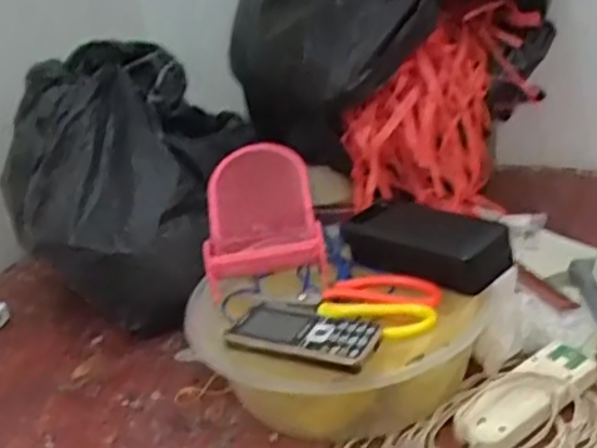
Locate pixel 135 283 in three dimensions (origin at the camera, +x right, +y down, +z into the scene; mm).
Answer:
(-175, 64, 786)

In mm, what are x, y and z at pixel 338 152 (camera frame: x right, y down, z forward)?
(49, -88, 884)

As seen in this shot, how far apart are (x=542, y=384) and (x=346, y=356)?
7.45 inches

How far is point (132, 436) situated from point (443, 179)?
0.463m

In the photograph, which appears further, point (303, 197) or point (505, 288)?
point (303, 197)

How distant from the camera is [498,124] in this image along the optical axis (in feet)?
3.704

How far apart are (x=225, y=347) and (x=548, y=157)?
920 millimetres

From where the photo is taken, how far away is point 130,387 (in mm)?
731

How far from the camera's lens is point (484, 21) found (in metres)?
0.845

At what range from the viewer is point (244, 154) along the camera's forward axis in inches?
29.74

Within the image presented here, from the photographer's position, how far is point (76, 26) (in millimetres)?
1231

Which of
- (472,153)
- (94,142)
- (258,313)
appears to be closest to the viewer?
(258,313)

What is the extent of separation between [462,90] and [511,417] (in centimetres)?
41.4

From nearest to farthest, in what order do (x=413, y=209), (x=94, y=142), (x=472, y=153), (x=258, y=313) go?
(x=258, y=313)
(x=413, y=209)
(x=94, y=142)
(x=472, y=153)

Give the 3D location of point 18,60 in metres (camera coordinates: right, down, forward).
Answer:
(-0.503, -0.293, 1.315)

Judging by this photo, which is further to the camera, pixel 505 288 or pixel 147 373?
pixel 147 373

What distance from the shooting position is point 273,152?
2.468ft

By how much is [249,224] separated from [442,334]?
0.282 metres

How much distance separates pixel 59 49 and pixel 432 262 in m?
0.900

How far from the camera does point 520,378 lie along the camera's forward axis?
628 millimetres

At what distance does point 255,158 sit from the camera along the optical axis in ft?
2.475

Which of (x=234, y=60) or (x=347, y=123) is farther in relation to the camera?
(x=234, y=60)

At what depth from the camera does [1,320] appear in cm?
84.3
